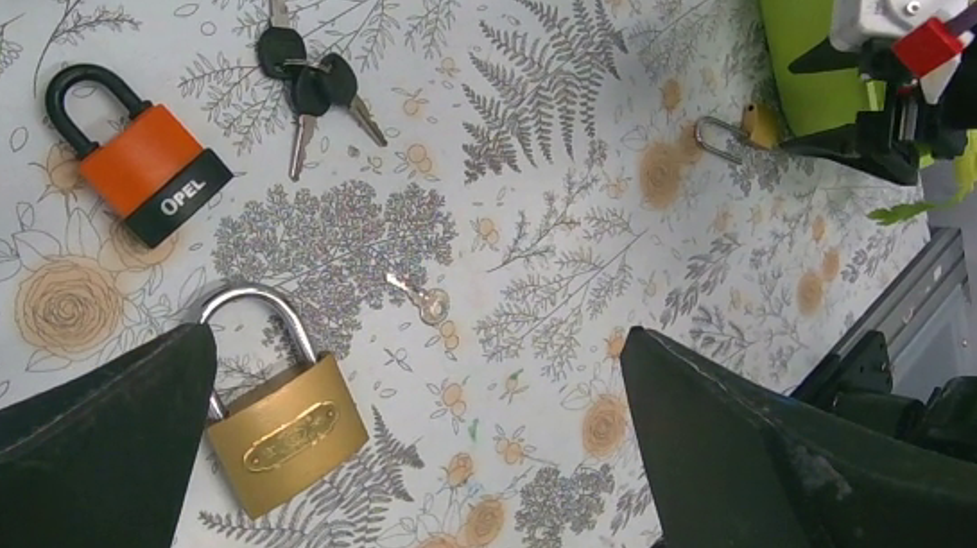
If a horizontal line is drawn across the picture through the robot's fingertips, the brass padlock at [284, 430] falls below it.
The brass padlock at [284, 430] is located 18.6 centimetres from the end effector's fingertips.
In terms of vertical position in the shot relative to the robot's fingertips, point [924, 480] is further down.
